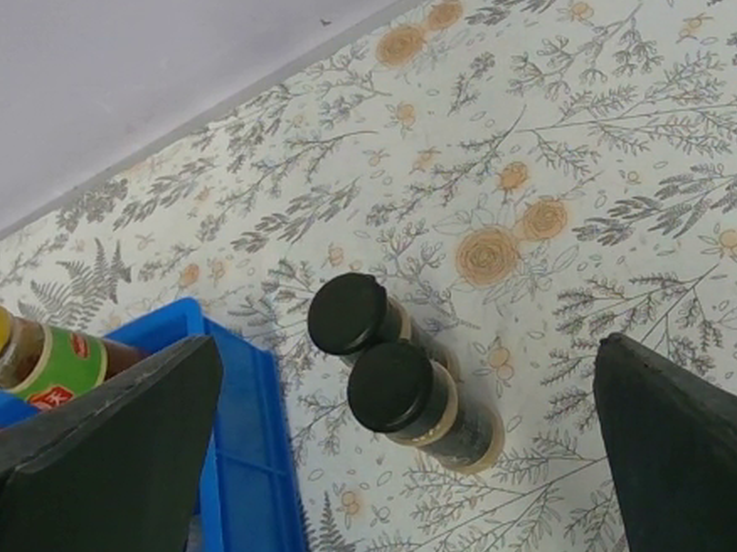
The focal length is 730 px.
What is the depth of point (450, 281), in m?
0.445
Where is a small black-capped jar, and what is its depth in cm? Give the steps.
Location: (408, 399)
Edges: (409, 445), (446, 371)
Apparent size = √((446 - 409)² + (445 - 371)²) = 83 px
Actual size ≈ 3.6 cm
Depth = focal length × actual size / apparent size = 730 × 3.6 / 83 = 31.7 cm
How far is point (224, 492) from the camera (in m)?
0.355
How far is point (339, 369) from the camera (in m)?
0.453
